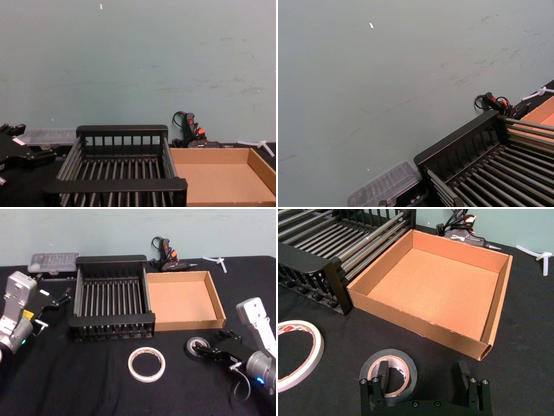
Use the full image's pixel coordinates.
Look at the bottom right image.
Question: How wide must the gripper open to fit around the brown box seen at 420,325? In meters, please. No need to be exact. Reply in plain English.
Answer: Probably around 0.20 m.

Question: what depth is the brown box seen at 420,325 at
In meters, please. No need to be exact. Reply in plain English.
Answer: Roughly 0.22 m.

